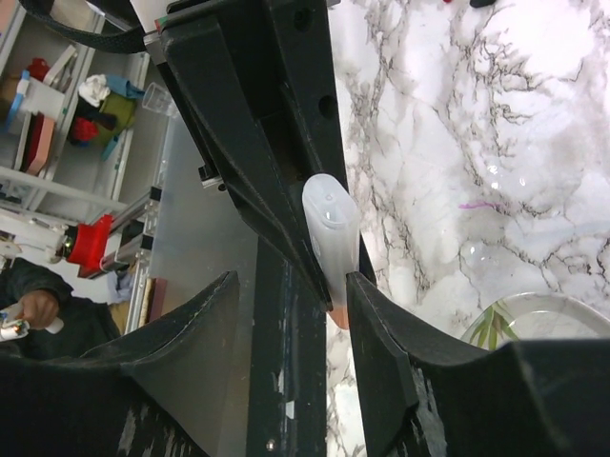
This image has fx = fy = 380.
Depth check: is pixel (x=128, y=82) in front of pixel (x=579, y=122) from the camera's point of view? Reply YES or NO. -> NO
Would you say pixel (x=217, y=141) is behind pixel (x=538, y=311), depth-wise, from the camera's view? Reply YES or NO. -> NO
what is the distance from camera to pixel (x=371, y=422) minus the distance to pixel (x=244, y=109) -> about -0.046m
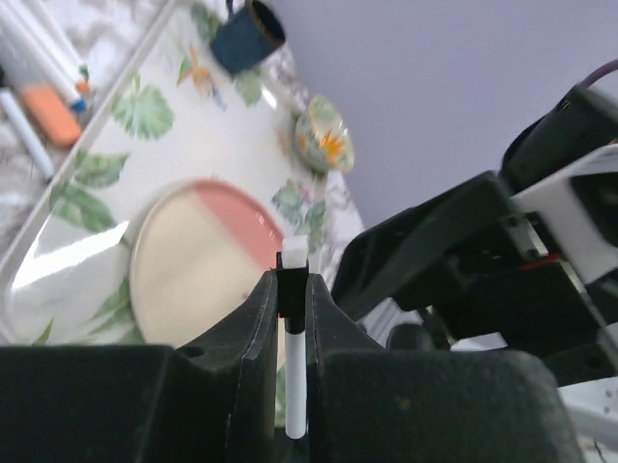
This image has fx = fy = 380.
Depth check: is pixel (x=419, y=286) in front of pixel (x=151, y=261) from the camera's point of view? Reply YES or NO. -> YES
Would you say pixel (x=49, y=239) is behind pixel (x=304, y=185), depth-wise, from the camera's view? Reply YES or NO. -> NO
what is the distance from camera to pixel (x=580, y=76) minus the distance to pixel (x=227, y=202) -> about 0.126m
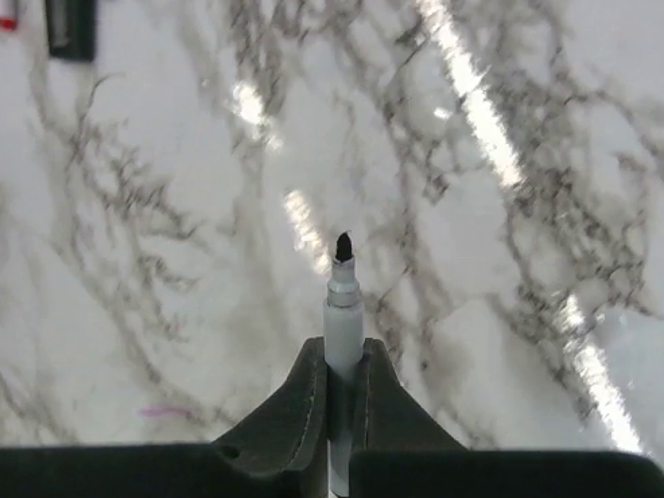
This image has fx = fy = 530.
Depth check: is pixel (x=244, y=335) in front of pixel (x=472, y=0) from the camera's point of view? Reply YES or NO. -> NO
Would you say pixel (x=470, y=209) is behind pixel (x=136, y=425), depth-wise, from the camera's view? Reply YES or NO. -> NO
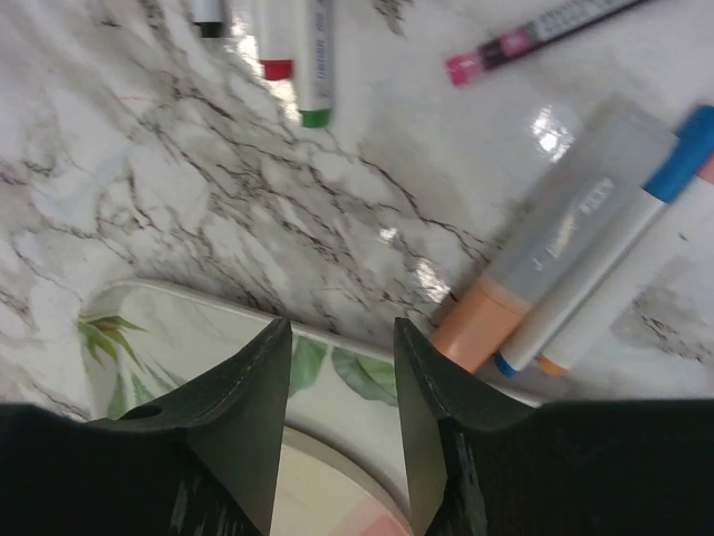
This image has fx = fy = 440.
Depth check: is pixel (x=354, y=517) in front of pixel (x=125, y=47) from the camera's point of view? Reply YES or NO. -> NO
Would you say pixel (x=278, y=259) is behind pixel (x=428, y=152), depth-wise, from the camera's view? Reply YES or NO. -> YES
